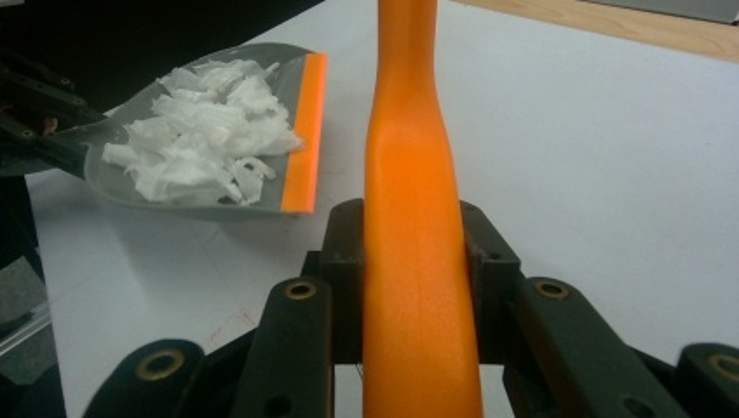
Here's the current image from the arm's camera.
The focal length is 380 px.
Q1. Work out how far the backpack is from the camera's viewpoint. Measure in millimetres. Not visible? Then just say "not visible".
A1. not visible

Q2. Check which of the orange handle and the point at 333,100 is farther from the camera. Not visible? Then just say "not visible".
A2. The point at 333,100

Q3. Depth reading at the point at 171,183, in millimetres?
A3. ~217 mm

